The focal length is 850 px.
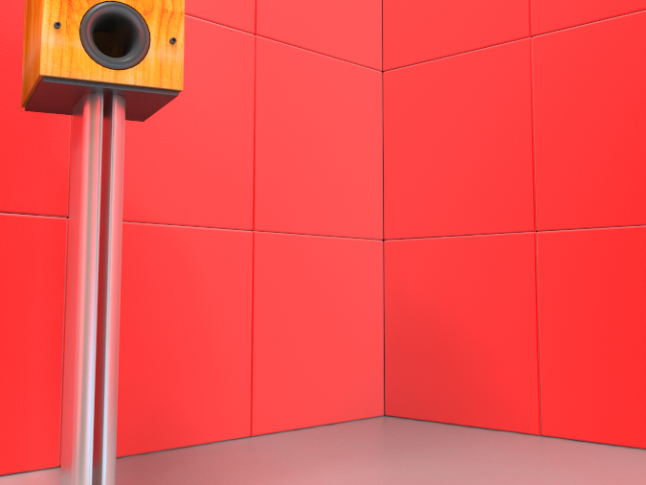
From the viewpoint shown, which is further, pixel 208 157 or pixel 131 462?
pixel 208 157

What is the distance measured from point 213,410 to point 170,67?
1.00 m

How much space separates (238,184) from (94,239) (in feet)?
2.87

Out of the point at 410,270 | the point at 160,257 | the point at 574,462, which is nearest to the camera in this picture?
the point at 574,462

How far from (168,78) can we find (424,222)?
1244 mm

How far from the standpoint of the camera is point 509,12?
220cm

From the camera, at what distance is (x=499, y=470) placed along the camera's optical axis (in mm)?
1688

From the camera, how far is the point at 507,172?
2.18 m

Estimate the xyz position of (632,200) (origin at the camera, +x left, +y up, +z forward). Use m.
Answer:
(-0.71, 0.10, 1.94)

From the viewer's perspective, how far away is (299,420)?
2195 millimetres

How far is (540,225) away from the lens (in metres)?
2.11

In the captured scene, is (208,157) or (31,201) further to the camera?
(208,157)

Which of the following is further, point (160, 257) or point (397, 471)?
point (160, 257)

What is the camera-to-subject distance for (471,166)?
2.26 m

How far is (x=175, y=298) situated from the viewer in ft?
6.35

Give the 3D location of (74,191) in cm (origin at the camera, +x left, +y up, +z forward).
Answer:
(38, 8, 130)

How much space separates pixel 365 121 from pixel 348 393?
0.77 meters

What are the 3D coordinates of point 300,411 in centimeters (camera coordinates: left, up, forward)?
(6, -43, 220)

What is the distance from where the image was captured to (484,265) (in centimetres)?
222

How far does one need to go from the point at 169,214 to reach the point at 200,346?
12.4 inches

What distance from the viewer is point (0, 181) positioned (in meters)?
1.65

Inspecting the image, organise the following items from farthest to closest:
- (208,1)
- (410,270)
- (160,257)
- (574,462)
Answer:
(410,270) → (208,1) → (160,257) → (574,462)

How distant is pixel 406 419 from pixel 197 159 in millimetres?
943
